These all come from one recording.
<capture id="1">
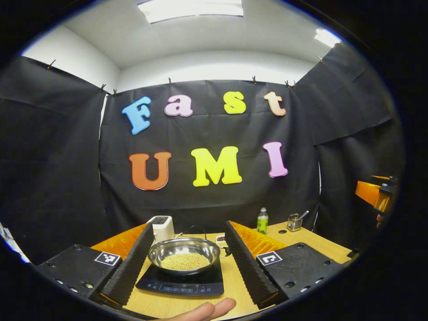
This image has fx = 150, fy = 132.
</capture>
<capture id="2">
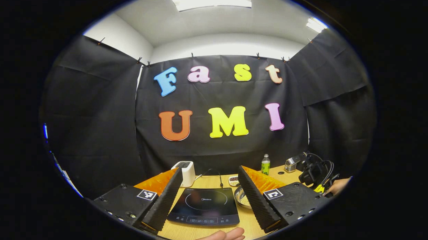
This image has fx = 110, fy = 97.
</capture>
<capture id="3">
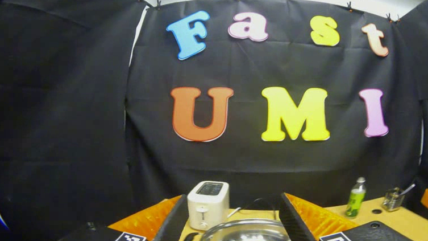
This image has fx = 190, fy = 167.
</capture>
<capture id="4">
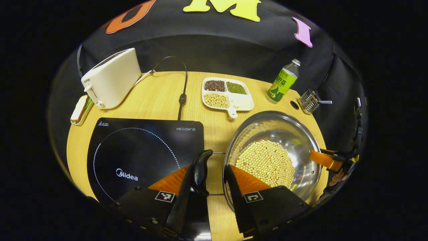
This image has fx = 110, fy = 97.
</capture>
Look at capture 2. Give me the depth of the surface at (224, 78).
106.2 centimetres.
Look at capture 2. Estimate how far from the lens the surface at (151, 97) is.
103.3 centimetres.
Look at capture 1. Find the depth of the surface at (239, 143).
106.8 centimetres.
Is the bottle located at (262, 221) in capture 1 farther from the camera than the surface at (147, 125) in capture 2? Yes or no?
No.
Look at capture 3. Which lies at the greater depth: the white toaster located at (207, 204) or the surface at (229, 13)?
The surface at (229, 13).
